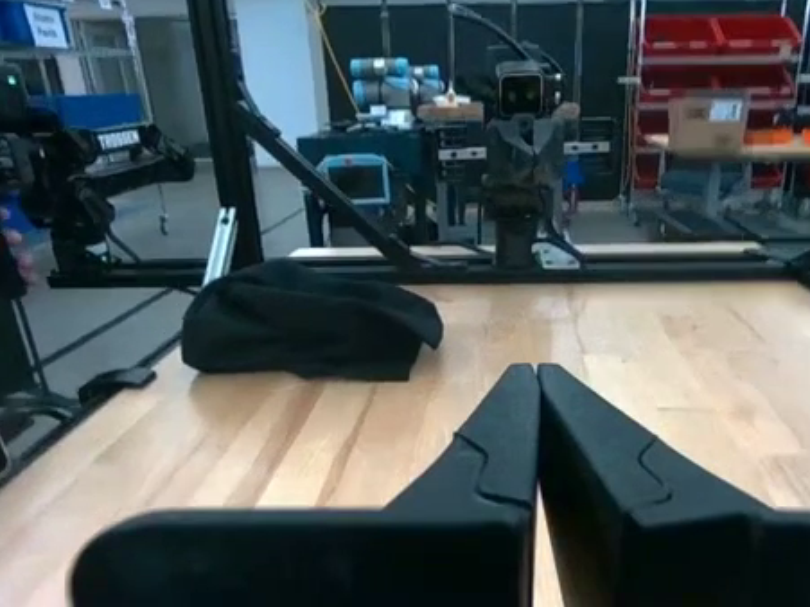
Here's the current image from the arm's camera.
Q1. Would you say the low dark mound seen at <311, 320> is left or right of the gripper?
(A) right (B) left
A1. B

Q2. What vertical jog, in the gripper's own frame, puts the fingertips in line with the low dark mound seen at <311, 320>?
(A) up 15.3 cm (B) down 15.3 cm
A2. B

